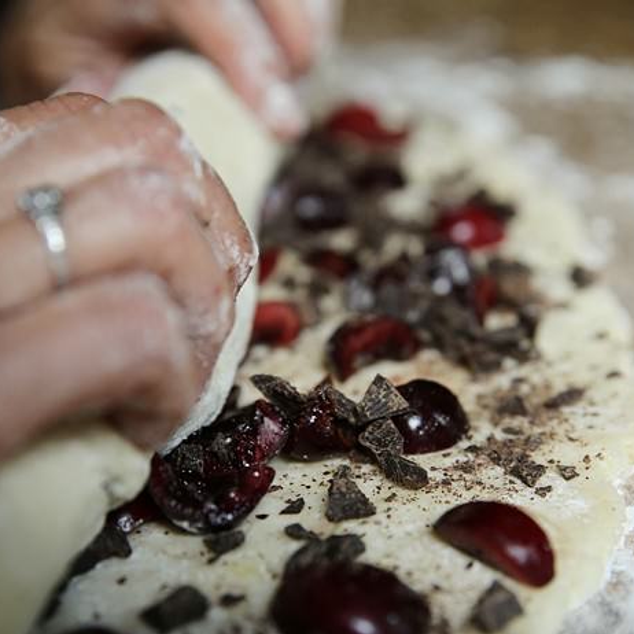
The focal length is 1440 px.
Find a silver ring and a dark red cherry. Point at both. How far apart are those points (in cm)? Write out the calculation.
Silver ring: pixel (48, 228), depth ≈ 22.1 cm
Dark red cherry: pixel (350, 612), depth ≈ 22.8 cm
Offset across the image ≈ 7.6 cm
Depth offset = 22.8 − 22.1 = 0.7 cm
Straight-line distance = √(offset across the image² + depth offset²) = √(7.6² + 0.7²) = 7.6 cm
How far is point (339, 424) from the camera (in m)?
0.274
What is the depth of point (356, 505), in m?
0.257
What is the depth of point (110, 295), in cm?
22.1
